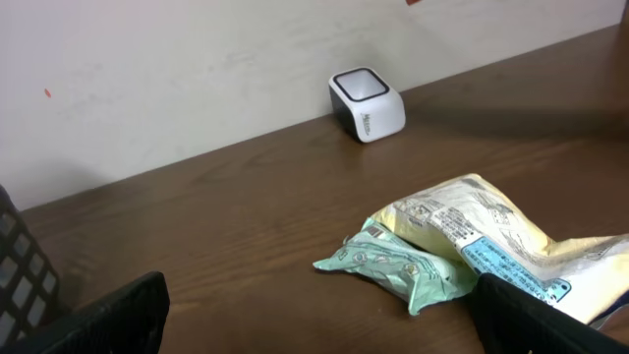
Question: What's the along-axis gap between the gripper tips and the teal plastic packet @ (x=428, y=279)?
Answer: about 11.3 cm

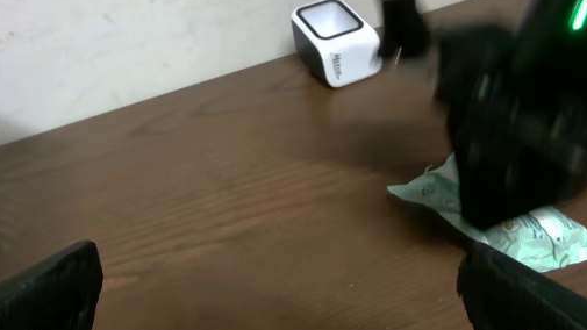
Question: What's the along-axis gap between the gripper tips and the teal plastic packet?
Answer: about 13.0 cm

